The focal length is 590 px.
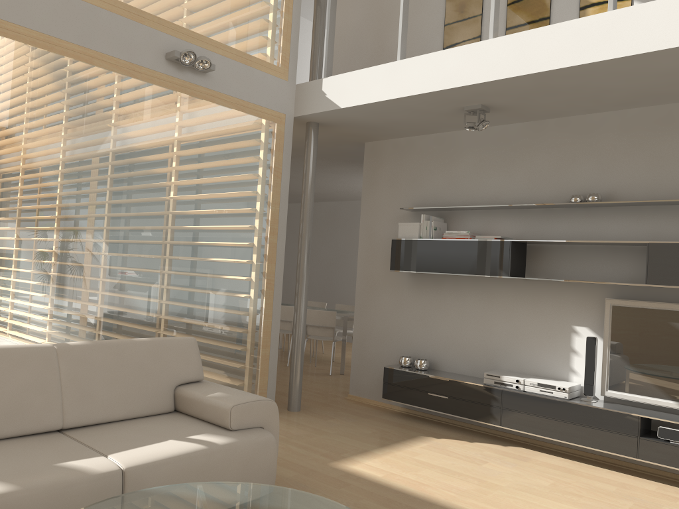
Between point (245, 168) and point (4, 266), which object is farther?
point (245, 168)

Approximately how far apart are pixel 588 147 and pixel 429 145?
1514 mm

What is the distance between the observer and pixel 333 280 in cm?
1150

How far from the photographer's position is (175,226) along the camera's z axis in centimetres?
448

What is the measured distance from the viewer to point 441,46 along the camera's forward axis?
5.67 m

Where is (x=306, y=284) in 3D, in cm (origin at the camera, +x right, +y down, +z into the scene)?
(-31, 28, 547)

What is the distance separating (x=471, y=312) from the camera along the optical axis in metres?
5.28

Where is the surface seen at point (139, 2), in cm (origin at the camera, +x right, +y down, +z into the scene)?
(-143, -181, 421)

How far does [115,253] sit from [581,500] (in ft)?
11.3

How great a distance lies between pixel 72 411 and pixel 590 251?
12.5 feet

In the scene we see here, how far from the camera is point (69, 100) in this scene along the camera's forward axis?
386 cm

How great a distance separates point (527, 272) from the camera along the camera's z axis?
496 cm

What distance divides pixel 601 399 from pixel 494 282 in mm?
1264

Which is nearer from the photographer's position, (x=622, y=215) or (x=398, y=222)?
(x=622, y=215)

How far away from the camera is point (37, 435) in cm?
286

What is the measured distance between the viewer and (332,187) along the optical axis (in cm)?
974

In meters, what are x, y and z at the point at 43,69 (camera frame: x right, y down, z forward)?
(-1.88, -1.17, 3.73)

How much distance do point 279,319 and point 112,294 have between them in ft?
5.31

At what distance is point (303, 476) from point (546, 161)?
3165 mm

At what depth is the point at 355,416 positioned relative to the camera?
539cm

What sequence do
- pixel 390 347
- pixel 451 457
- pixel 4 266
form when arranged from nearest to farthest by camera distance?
1. pixel 4 266
2. pixel 451 457
3. pixel 390 347

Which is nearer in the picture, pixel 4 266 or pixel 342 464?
pixel 4 266

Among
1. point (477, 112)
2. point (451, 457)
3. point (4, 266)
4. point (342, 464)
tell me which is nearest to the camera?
point (4, 266)
